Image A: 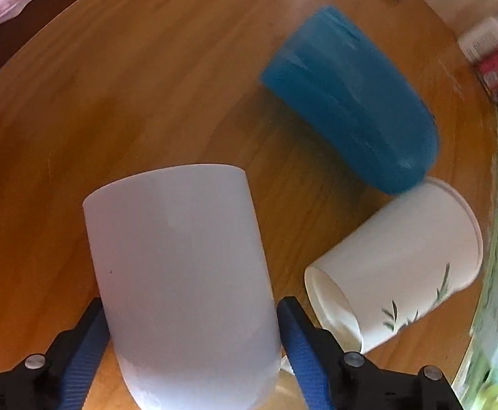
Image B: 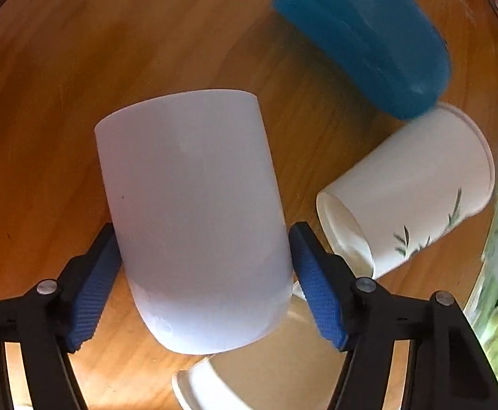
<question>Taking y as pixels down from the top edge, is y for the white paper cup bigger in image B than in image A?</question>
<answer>No</answer>
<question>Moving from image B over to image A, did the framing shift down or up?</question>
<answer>Up</answer>
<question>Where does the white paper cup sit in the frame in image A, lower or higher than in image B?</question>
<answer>Lower</answer>
